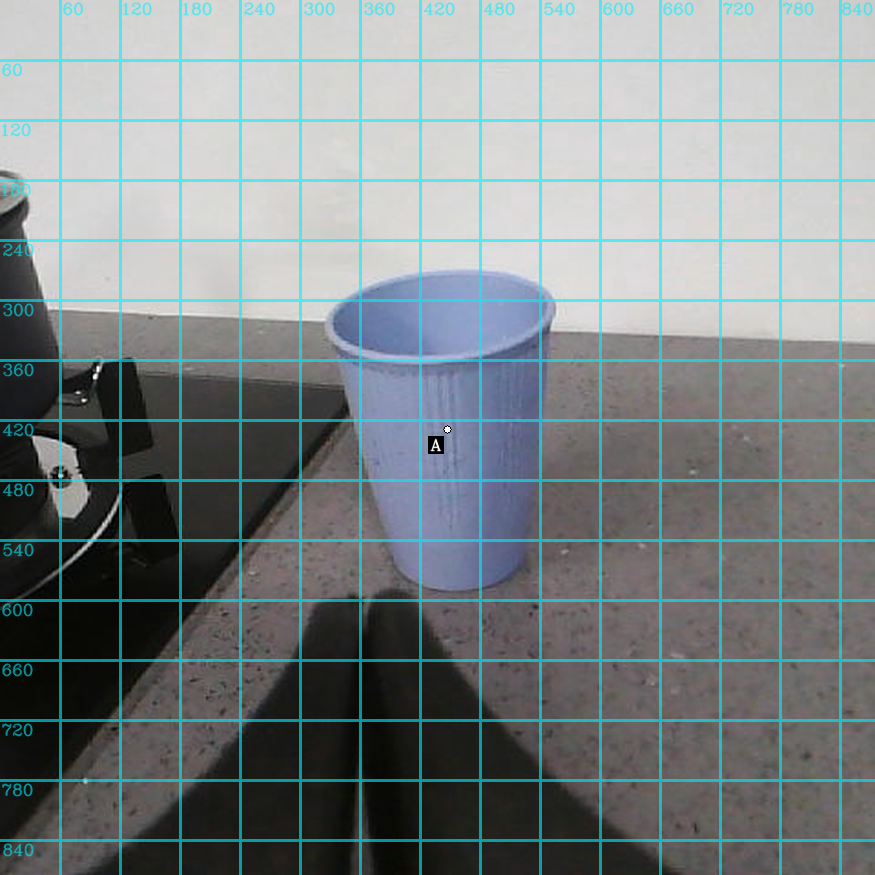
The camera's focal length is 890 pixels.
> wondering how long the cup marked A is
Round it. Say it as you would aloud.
Twelve centimetres.
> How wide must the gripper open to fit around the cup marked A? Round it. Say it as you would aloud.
Seven centimetres.
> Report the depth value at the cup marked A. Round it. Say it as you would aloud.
Twenty-nine centimetres.
